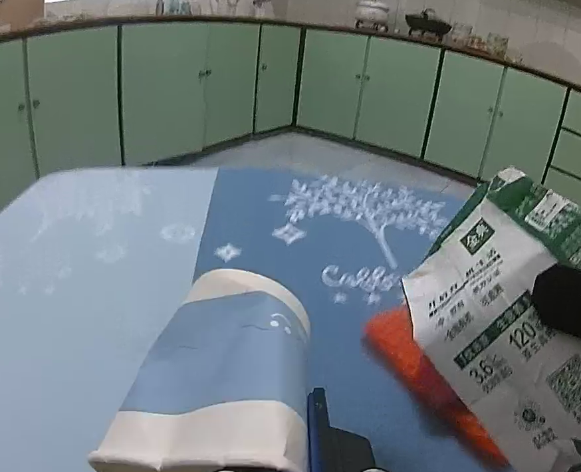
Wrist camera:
[request] I need the actual distance from the point at x=248, y=305 to the point at x=268, y=379, not the on-screen one.
[reply] approximately 1.2in
[request] How far into the scene is the point at x=268, y=379, counting from the camera?
[reply] approximately 4.0in
[request] How far is the point at x=413, y=75 from the point at x=479, y=318?
[reply] approximately 91.6in
[request] Which of these is closer to the viewer: the point at x=413, y=75 or the point at x=246, y=383?
[reply] the point at x=246, y=383
[request] Let me know the depth of the point at x=248, y=305.
[reply] approximately 5.0in
[request] Can you measure the point at x=246, y=383 to the point at x=413, y=228?
[reply] approximately 14.0in
[request] Quick one: depth of the point at x=300, y=227?
[reply] approximately 15.7in
